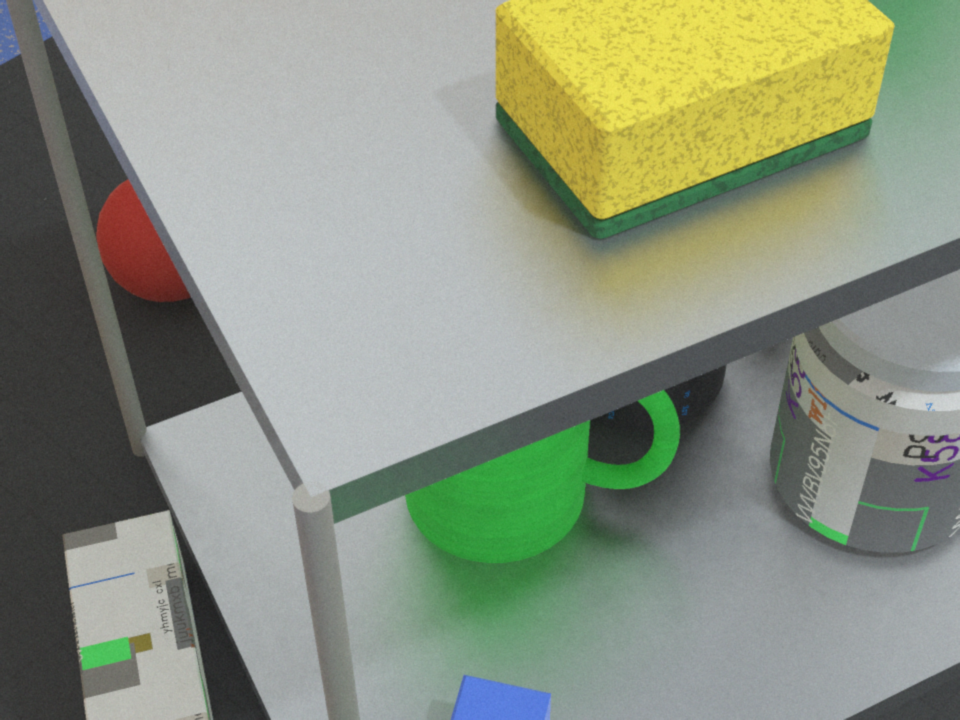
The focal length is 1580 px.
The distance separating point 243,451 and the sponge at 681,94 is roughly 36.5 cm.
The picture puts the sponge at 681,94 at a depth of 38.4 cm.
Along the camera's viewing axis, point 912,339 is 58.1 cm out.
Looking through the camera, point 389,45 is about 45.9 cm away.
From the lens, point 910,409 is about 58.5 cm away.
The Euclidean distance from point 573,111 to point 366,114 measures 7.5 cm.
The distance from the camera to point 243,451 is 69.9 cm.
